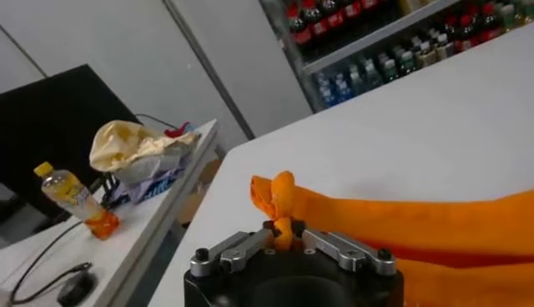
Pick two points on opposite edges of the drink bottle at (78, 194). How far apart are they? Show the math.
Actual span: about 7.0 cm
Endpoints: (66, 210), (85, 186)
Span in pixels = sqrt((85 - 66)^2 + (210 - 186)^2) = 31 px
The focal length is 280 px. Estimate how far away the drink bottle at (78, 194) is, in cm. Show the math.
Depth = focal length * actual span / span in pixels = 280 * 7.0 / 31 = 63.2 cm
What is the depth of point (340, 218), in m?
0.26
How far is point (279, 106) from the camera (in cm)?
202.2
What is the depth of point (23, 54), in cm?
198.5
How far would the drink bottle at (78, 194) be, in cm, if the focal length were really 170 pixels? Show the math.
Depth = focal length * actual span / span in pixels = 170 * 7.0 / 31 = 38.4 cm
